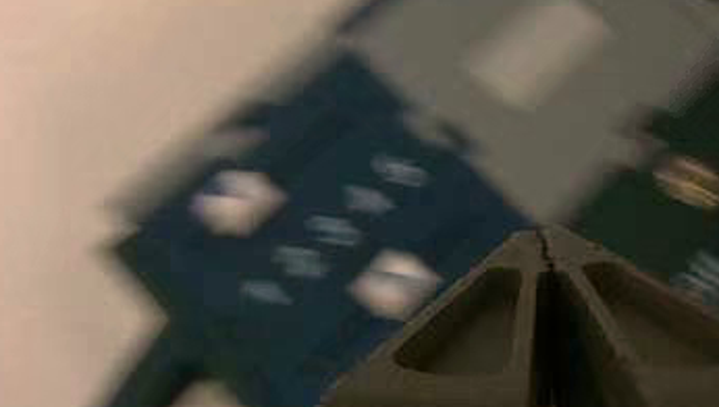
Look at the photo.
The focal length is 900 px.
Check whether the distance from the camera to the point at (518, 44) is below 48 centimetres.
yes
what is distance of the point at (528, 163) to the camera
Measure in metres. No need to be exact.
Around 0.31 metres.
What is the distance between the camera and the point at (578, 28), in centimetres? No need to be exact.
Roughly 32 centimetres.
